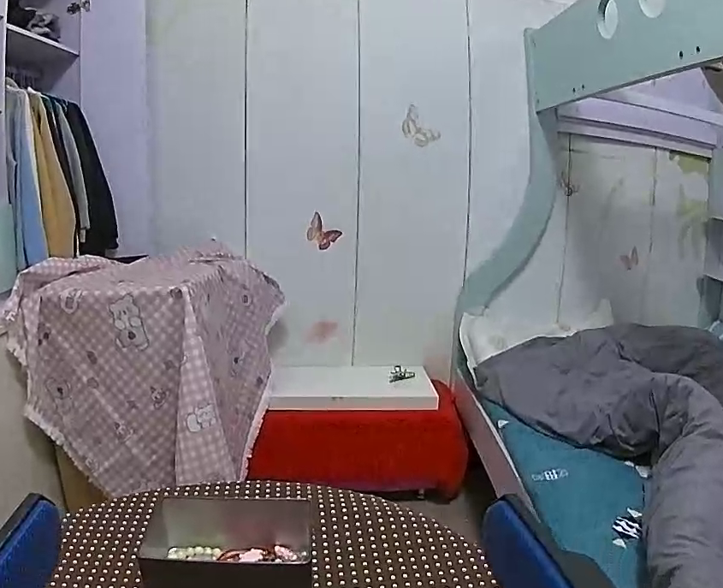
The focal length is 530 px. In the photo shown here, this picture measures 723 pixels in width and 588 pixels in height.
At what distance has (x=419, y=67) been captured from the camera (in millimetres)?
1761

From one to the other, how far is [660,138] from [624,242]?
1.509 feet

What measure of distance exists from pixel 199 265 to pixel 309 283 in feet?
1.68

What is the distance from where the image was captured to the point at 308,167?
1815 millimetres

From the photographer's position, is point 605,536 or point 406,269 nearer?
point 605,536

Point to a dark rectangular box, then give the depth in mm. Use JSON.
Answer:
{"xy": [226, 569], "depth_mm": 359}

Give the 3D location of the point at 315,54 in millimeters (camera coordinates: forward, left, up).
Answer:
(1735, 133, 850)

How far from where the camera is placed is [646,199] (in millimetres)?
1876

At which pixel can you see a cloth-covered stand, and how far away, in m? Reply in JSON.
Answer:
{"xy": [145, 351], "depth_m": 1.146}

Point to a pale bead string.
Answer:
[185, 552]

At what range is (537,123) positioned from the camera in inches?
70.42

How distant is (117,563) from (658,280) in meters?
2.13

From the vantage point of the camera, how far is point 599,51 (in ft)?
4.04

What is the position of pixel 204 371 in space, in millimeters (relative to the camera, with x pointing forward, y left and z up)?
(1135, 350, -172)

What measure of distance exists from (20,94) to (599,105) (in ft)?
6.32

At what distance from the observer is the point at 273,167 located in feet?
5.92

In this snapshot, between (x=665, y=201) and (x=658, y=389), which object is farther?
(x=665, y=201)

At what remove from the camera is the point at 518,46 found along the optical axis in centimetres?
175.8

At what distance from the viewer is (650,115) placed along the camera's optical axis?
5.835 ft

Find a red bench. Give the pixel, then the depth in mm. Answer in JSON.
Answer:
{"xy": [358, 445], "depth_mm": 1642}
